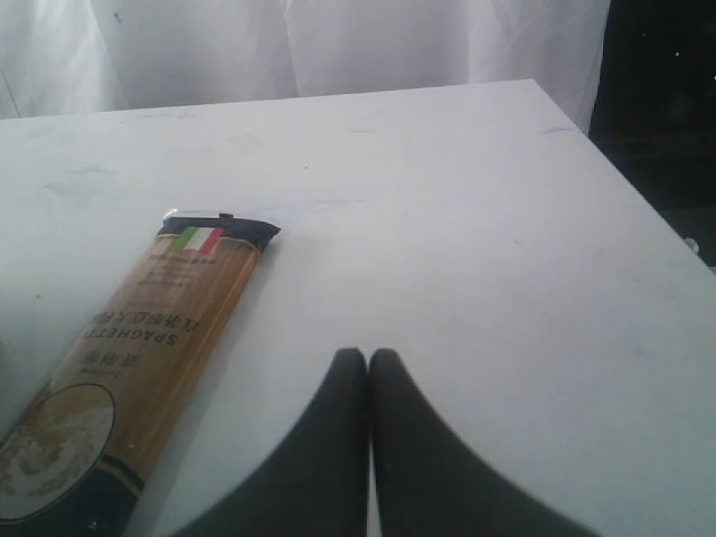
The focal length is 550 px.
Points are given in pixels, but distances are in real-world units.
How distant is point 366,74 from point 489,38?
0.176 metres

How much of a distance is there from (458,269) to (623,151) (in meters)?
1.892

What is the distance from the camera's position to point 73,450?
0.282 metres

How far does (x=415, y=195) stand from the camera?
516mm

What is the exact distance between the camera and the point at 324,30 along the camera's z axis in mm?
754

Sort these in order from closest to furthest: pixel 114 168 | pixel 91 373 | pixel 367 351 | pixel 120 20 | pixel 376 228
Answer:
pixel 367 351, pixel 91 373, pixel 376 228, pixel 114 168, pixel 120 20

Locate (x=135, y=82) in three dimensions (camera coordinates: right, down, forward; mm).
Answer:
(-314, -232, 793)

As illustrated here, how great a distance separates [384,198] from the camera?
514 mm

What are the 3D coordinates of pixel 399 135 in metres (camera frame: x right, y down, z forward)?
(0.049, -0.123, 0.620)

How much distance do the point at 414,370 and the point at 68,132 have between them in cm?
55.7

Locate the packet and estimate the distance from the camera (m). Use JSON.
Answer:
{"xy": [147, 348], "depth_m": 0.334}

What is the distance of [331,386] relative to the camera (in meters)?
0.097

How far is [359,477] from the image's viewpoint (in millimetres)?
73

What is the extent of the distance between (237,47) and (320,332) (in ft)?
1.750

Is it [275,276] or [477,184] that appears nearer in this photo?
[275,276]

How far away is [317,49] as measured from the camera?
0.768 metres

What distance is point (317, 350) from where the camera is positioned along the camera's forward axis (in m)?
0.365

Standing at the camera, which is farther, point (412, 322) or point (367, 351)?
point (412, 322)
